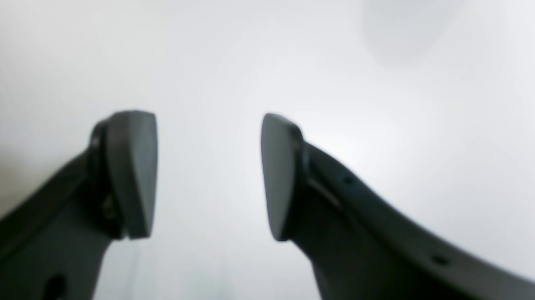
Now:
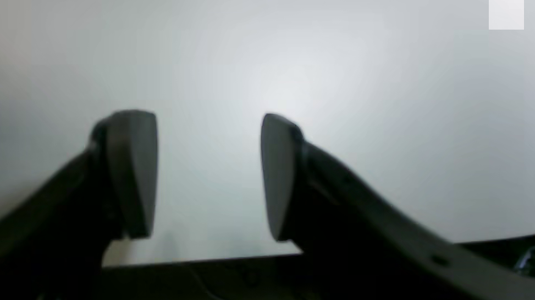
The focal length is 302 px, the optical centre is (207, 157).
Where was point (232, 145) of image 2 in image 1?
[294, 269]
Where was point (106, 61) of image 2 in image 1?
[206, 167]
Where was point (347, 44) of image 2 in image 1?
[415, 193]
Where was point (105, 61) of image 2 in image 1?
[205, 166]
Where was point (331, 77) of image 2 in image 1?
hidden
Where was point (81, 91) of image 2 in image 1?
[178, 189]
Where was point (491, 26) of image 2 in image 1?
out of view
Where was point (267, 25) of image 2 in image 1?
[349, 161]
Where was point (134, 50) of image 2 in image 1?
[232, 161]
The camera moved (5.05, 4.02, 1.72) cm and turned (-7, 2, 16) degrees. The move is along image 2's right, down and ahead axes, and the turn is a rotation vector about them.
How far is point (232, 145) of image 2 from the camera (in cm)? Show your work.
Same point in image 1: (294, 269)
Lens distortion: small
With the camera's turn undone = (294, 269) rotated by (7, -2, -16) degrees = (302, 203)
Shift in x = 302 - 232 = 70 px
Pixels from centre = 302 - 207 = 95 px
Depth = (focal length × move right - pixels from centre × move ahead) / shift = (302 × 5.05 - 95 × 1.72) / 70 = (1525.1 - 163.4) / 70 = 1361.7 / 70 = 19.5 cm
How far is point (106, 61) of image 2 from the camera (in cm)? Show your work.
Same point in image 1: (206, 167)
Lens distortion: small
With the camera's turn undone = (206, 167) rotated by (7, -2, -16) degrees = (193, 132)
Shift in x = 193 - 106 = 87 px
Pixels from centre = 193 - 207 = -14 px
Depth = (focal length × move right - pixels from centre × move ahead) / shift = (302 × 5.05 - (-14) × 1.72) / 87 = (1525.1 - (-24.08)) / 87 = 1549.18 / 87 = 17.8 cm
